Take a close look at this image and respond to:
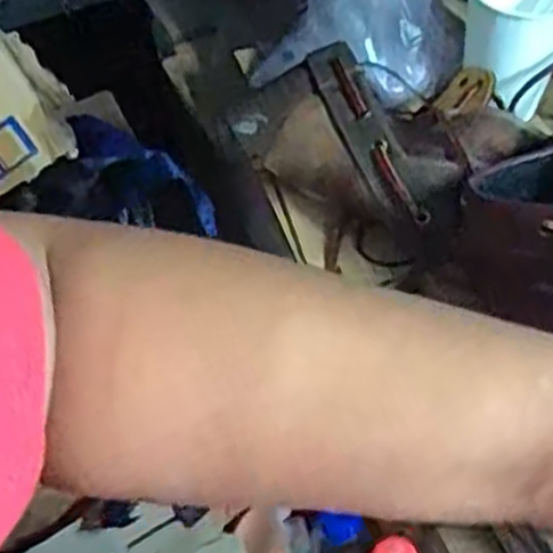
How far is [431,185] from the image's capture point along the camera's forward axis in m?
0.481

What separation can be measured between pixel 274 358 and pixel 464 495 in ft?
0.246

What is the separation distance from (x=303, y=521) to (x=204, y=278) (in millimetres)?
512

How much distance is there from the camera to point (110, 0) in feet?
2.830

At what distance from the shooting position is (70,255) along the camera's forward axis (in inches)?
11.76

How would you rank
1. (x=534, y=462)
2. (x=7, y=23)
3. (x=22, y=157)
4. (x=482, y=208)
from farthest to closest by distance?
1. (x=7, y=23)
2. (x=22, y=157)
3. (x=482, y=208)
4. (x=534, y=462)

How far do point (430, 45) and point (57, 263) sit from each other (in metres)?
0.396

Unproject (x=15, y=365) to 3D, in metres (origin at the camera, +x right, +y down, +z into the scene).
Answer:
(-0.072, 0.024, 0.256)

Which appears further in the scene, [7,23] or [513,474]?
[7,23]

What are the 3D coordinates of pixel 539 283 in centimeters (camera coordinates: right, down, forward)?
(12.8, 0.3, 43.0)

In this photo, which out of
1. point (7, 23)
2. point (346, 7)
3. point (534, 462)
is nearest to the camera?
point (534, 462)

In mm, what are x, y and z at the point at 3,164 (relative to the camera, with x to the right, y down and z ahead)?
(-147, -61, 493)

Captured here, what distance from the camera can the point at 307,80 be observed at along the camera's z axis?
52.5 cm

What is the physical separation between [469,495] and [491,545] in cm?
39.7

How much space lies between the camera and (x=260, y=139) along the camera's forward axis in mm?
531

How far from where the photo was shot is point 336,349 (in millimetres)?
270

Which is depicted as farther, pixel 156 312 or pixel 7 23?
pixel 7 23

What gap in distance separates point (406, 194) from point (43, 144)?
0.204 m

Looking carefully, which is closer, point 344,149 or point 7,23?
point 344,149

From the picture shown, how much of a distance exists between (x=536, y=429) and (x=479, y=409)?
0.017 metres

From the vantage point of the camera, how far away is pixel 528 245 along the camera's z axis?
430mm

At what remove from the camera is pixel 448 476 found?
278 millimetres

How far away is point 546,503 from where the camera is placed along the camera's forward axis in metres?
0.276
